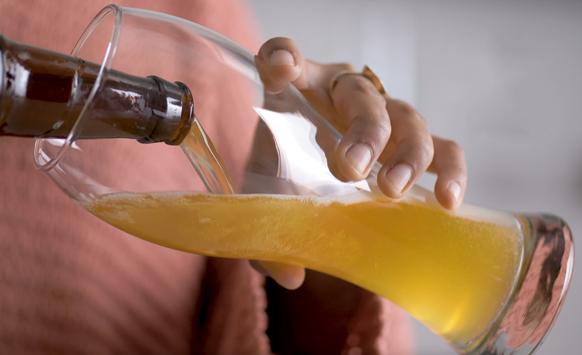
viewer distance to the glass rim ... 0.271 m
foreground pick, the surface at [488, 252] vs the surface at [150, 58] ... The surface at [150, 58]
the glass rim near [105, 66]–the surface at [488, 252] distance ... 0.222 m
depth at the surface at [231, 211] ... 0.323 m
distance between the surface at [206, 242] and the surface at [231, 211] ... 0.023 m
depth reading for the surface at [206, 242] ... 0.334 m
